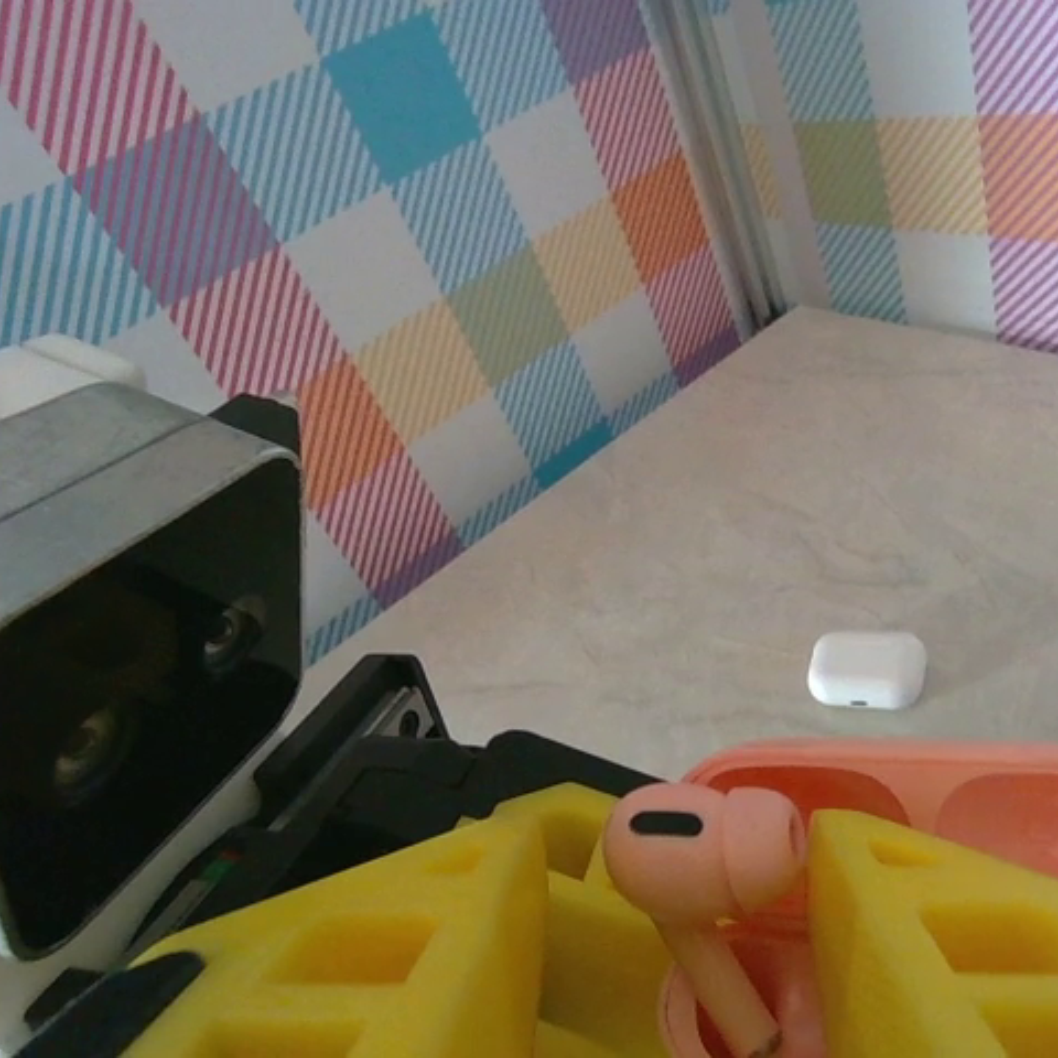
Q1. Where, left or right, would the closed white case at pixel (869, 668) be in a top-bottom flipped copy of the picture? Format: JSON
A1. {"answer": "right"}

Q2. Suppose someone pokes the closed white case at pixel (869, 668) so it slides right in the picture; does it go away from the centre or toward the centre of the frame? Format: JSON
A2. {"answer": "away from the centre"}

